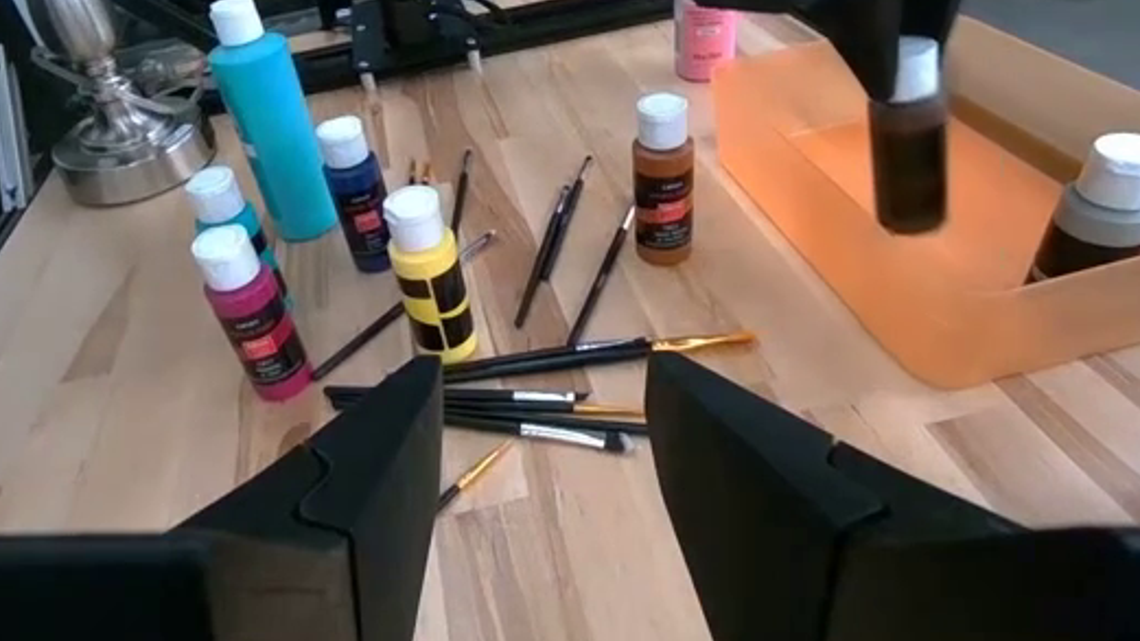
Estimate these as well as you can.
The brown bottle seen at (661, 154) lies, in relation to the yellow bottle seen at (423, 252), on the right side of it in the image.
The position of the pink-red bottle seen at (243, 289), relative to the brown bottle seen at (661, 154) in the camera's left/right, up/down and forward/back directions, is 21cm to the left, 7cm down and 4cm back.
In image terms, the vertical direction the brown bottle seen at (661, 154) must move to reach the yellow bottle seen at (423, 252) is down.
